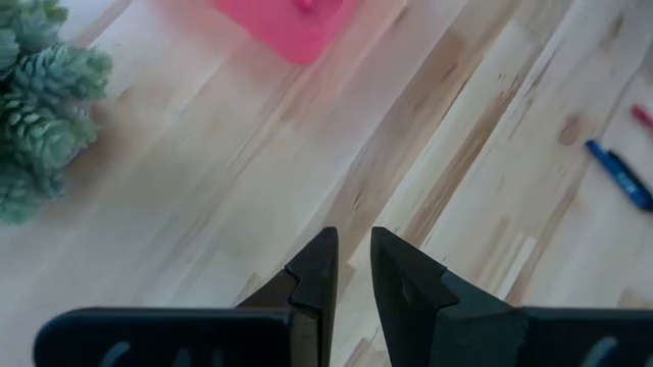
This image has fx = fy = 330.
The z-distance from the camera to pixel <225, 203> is 0.26 meters.
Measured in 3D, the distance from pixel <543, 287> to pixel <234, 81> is 0.32 meters.
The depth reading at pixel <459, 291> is 0.07 meters.
